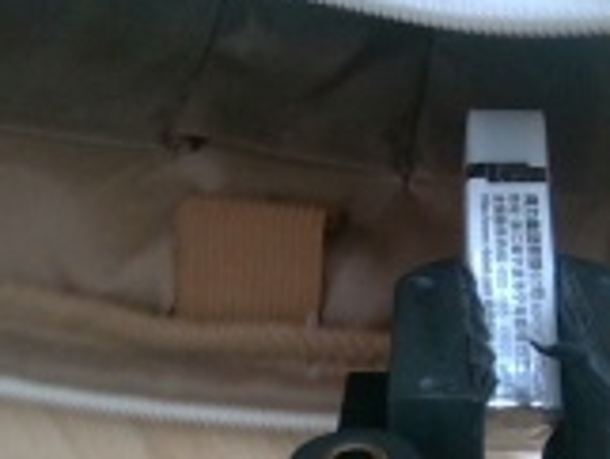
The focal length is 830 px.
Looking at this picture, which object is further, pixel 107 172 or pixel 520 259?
pixel 107 172

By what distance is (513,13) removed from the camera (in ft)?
0.275

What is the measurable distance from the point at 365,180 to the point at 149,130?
0.042 metres

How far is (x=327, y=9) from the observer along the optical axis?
0.560 ft

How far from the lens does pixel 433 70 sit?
0.163 meters

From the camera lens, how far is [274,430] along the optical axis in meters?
0.143

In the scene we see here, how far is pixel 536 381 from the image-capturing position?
0.285ft

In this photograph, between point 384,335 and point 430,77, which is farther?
point 430,77

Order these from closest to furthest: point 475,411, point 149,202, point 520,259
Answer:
point 475,411 < point 520,259 < point 149,202

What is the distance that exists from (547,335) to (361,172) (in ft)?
0.234

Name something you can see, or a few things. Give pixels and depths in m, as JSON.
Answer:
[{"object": "small white eraser", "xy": [509, 252], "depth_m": 0.094}]

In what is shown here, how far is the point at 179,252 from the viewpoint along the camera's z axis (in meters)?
0.149

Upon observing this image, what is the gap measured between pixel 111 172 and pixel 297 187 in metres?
0.035

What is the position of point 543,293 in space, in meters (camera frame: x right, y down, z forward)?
(0.027, 0.007, 0.091)

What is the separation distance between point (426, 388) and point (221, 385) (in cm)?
7.1

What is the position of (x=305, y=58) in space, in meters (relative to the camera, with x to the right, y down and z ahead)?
(0.001, -0.033, 0.166)

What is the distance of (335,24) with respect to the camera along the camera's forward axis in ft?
0.555

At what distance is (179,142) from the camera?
16.2cm
